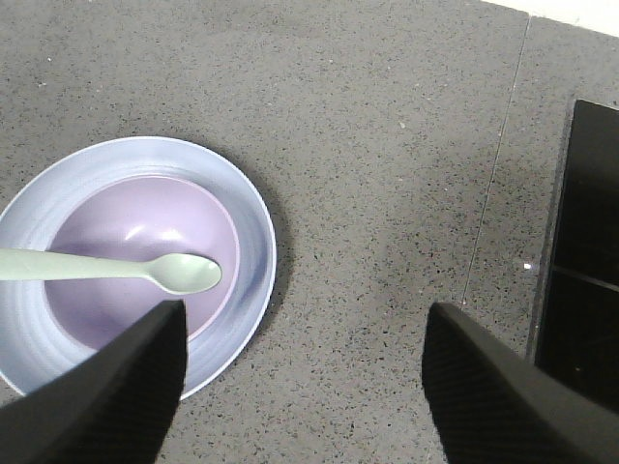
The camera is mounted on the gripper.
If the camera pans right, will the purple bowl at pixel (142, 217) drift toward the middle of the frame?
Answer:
no
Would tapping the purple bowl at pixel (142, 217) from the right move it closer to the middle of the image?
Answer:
no
